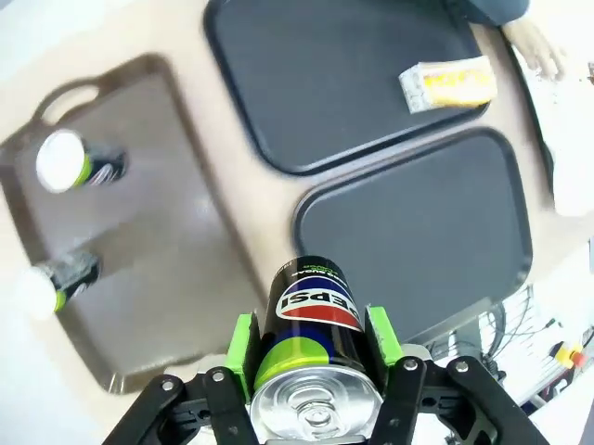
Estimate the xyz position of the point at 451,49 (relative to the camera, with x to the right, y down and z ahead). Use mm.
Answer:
(208, -240, 376)

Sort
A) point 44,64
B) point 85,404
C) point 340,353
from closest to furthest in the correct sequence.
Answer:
point 340,353, point 44,64, point 85,404

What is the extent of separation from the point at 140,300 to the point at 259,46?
34.4 centimetres

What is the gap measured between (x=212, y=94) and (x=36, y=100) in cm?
25.0

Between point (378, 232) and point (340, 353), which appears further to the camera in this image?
point (378, 232)

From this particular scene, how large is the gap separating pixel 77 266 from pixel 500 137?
0.567 m

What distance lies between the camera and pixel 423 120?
39.2 centimetres

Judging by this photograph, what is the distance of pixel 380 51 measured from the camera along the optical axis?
1.210 feet

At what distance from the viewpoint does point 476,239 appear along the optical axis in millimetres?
433

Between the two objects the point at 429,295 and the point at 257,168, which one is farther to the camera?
the point at 429,295

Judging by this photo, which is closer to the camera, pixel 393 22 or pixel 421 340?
pixel 393 22

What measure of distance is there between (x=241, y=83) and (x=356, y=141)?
15.1 centimetres

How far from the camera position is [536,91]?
1.210ft

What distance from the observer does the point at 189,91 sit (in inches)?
13.96

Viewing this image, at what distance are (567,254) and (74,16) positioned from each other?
86.9cm

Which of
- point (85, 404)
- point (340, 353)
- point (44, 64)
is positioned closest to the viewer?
point (340, 353)

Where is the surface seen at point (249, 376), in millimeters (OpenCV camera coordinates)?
(-18, 56, 116)

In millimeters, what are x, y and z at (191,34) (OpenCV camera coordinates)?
(-125, -229, 341)

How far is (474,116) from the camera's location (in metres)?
0.399

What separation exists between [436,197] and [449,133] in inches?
3.40

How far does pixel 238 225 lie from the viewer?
0.390m

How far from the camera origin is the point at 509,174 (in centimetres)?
42.1

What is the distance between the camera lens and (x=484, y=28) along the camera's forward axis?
375mm
